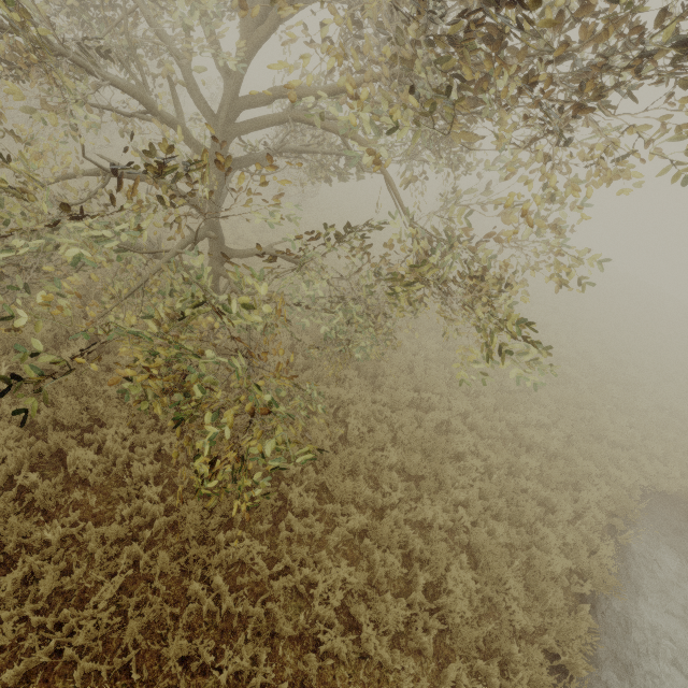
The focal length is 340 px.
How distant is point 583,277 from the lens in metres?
4.86

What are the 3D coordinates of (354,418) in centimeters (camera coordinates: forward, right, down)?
(858, 25, 186)

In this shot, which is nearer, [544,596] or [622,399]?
[544,596]

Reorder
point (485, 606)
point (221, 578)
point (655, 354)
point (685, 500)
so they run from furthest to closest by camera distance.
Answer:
point (655, 354)
point (685, 500)
point (485, 606)
point (221, 578)

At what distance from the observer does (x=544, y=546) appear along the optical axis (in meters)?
7.48

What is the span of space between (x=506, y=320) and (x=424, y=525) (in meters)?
5.21

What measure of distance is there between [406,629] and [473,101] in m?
7.48

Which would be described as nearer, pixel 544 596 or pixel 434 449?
pixel 544 596

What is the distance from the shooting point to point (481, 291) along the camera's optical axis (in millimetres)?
4969

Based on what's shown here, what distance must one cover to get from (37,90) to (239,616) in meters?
18.7

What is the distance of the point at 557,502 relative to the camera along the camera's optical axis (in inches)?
341

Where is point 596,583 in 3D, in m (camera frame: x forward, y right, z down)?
(7.25, 5.32, 5.04)

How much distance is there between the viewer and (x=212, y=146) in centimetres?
599

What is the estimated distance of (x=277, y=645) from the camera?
4.97 meters

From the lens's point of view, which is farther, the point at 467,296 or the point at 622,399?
the point at 622,399

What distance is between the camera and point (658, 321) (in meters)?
25.6

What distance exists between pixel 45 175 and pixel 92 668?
15039 mm

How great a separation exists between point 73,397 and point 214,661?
187 inches

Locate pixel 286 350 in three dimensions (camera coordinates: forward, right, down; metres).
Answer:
(9.34, -1.56, 0.19)

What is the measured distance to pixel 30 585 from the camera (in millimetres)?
4605

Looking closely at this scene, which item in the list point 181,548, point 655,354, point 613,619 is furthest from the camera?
point 655,354

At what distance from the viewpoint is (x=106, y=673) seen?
4.24m
